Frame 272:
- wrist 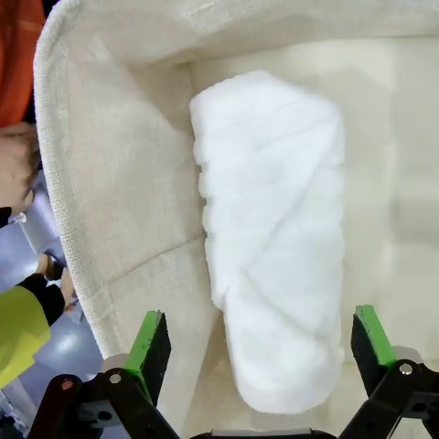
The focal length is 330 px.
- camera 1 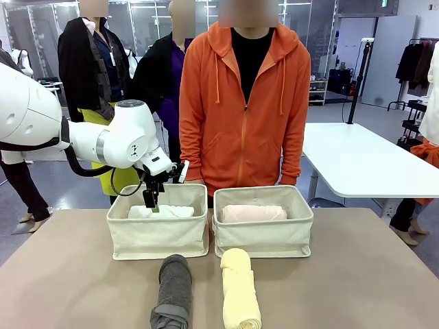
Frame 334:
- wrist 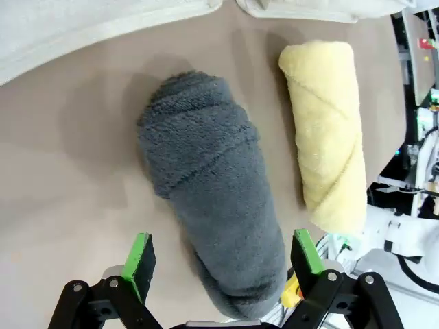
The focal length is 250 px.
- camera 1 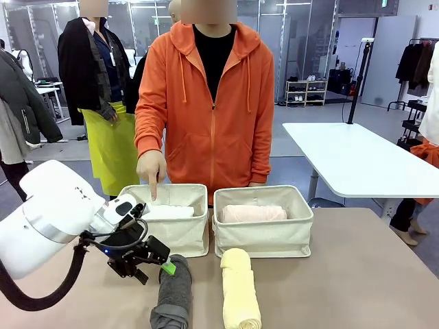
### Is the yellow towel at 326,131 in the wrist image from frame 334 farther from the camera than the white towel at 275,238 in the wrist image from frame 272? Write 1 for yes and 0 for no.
1

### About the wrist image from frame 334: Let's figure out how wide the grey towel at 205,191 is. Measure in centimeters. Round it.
7 cm

